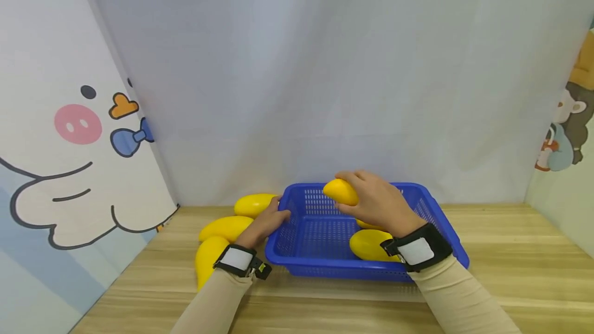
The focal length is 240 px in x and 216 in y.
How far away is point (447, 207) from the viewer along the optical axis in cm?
65.0

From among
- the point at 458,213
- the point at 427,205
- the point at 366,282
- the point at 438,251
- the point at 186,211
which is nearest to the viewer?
the point at 438,251

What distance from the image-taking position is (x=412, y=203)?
583 mm

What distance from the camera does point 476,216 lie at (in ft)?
1.964

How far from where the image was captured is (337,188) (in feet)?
1.489

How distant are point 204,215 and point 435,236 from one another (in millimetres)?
636

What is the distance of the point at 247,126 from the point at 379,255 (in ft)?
1.552

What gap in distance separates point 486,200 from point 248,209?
0.657 m

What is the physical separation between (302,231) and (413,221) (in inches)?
12.39

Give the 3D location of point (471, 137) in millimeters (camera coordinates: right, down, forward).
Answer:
(417, -82, 580)

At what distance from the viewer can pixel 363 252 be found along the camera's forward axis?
470 millimetres

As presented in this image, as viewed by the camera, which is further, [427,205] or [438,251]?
[427,205]

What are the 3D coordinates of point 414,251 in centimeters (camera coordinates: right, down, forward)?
(16.1, 13.1, 33.4)

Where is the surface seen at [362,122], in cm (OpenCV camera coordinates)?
(15.5, -12.9, 60.1)

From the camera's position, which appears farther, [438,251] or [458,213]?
[458,213]

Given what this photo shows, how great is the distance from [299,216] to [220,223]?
7.98 inches

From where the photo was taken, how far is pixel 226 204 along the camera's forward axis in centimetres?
77.2

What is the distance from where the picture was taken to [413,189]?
0.577m

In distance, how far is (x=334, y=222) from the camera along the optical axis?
0.628m

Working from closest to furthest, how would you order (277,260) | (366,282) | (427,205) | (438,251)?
1. (438,251)
2. (277,260)
3. (366,282)
4. (427,205)

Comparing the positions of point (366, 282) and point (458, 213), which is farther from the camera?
point (458, 213)

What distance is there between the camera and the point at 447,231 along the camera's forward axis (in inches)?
17.53

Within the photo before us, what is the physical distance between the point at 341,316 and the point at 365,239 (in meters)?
0.156
